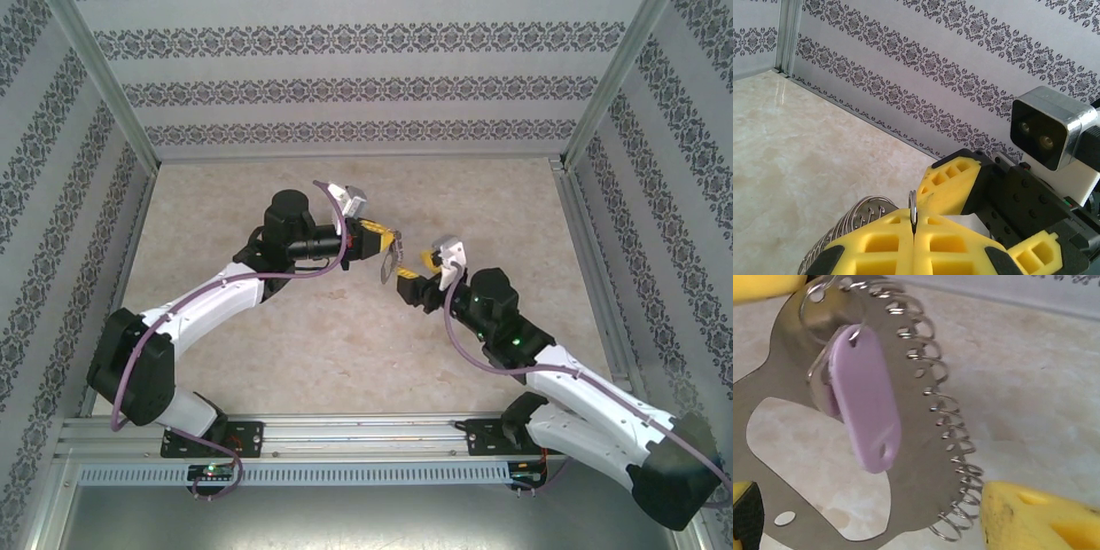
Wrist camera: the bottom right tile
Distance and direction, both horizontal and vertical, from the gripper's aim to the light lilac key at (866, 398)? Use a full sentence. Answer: For the TCP to aim directly at the light lilac key at (866, 398), the required in-plane correction is 1mm to the left and 14mm up.
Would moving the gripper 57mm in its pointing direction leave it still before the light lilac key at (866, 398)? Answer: No
